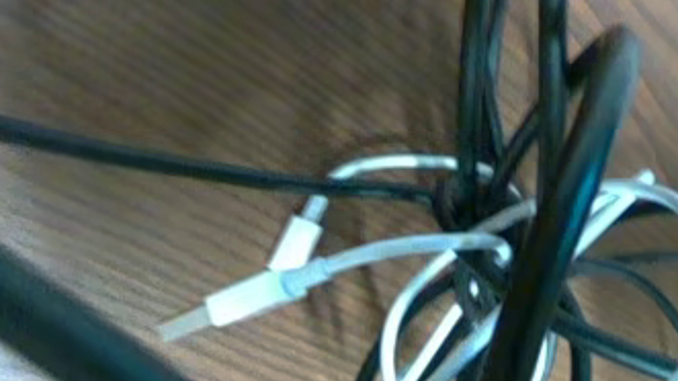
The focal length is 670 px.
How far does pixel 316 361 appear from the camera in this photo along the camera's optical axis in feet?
0.654

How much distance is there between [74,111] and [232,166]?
0.128ft

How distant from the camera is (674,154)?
0.890 feet

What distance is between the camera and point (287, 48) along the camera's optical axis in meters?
0.187

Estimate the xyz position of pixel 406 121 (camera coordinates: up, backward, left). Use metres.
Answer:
(0.021, -0.207, -0.021)

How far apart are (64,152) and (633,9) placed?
0.207 meters

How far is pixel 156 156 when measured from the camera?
17.4 centimetres

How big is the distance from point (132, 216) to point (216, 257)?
24 mm

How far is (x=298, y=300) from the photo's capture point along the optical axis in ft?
0.639

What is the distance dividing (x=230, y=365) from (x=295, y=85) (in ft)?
0.261

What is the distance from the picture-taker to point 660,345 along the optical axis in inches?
10.99

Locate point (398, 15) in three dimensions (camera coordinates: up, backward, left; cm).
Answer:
(5.2, -20.2, -1.8)

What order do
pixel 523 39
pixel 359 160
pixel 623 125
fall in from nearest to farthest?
pixel 359 160 < pixel 523 39 < pixel 623 125

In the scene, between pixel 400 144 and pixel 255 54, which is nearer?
pixel 255 54

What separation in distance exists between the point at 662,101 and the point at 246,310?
0.626ft

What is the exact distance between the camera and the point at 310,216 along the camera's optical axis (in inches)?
7.64

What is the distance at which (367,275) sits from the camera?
0.205 metres

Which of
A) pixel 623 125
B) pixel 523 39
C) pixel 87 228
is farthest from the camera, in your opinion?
pixel 623 125

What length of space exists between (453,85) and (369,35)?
0.110 feet

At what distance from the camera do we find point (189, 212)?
179mm

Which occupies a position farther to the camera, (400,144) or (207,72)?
(400,144)

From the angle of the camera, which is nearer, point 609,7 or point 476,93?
point 476,93

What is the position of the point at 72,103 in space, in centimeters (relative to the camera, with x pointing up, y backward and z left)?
(2.0, -16.4, 6.0)
